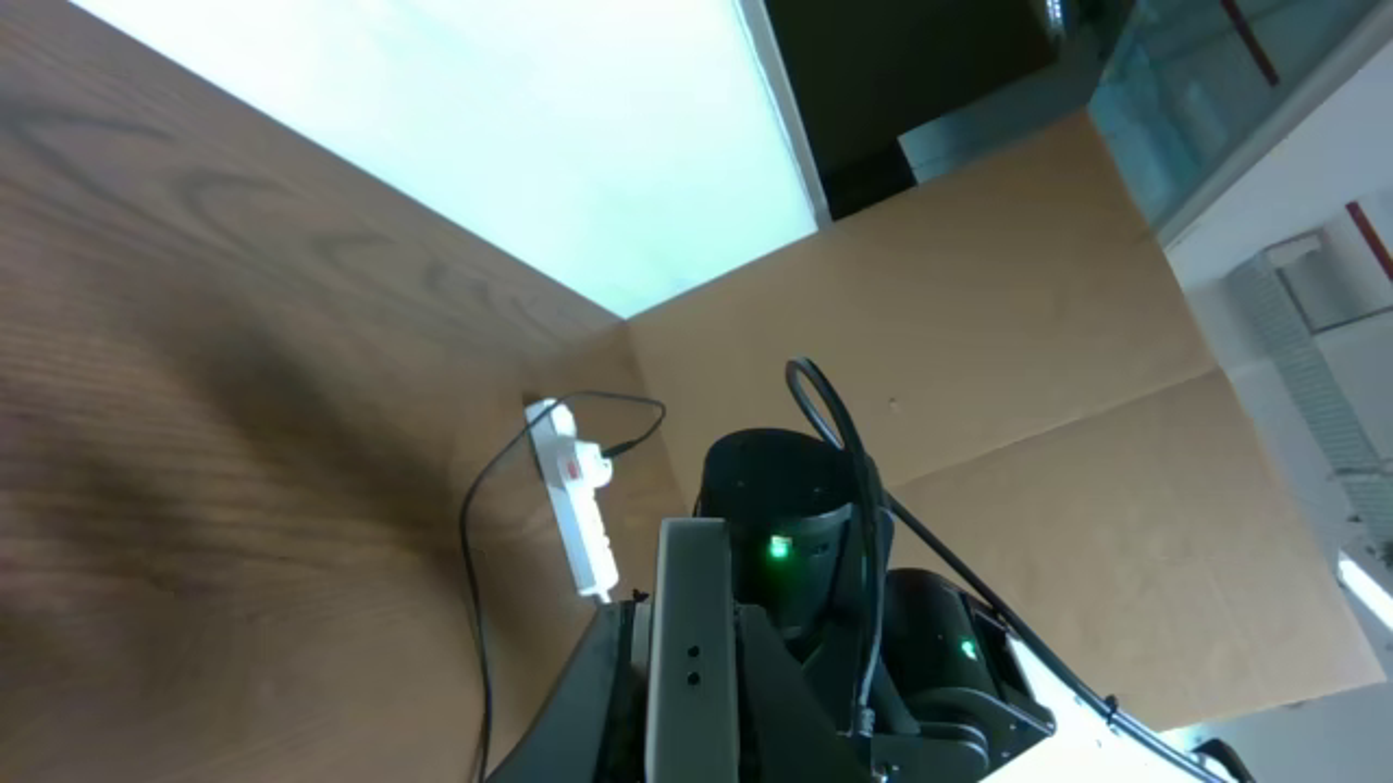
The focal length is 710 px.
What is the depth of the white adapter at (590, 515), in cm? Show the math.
True size ~ 20.3 cm
Endpoints: (556, 405), (613, 588)
Apparent size = sqrt((613 - 556)**2 + (588 - 405)**2) = 192 px
Depth = focal length * true size / apparent size = 710 * 20.3 / 192 = 75.1 cm
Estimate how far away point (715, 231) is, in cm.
102.0
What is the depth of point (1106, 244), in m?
0.991
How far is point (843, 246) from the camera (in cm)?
112.0
